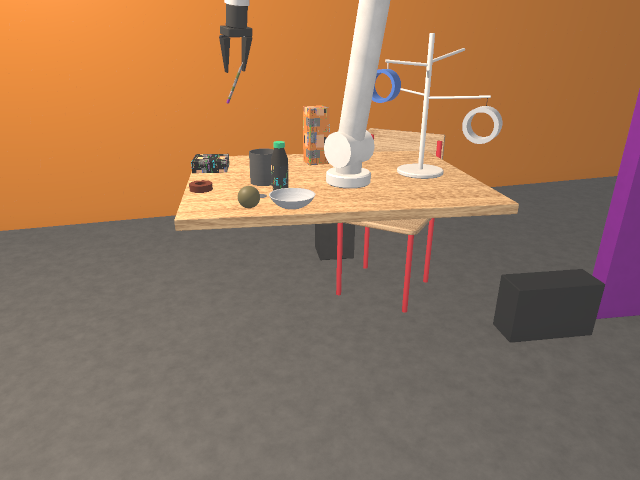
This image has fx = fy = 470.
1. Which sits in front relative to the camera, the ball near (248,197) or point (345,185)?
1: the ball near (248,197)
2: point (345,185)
1: the ball near (248,197)
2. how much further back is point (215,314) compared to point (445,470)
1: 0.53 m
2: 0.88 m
2: 0.88 m
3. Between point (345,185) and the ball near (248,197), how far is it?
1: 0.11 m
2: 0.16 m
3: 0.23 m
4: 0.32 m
4: 0.32 m
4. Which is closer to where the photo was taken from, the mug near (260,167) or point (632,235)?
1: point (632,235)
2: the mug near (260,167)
2: the mug near (260,167)
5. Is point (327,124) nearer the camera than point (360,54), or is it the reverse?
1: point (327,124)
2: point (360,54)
2: point (360,54)
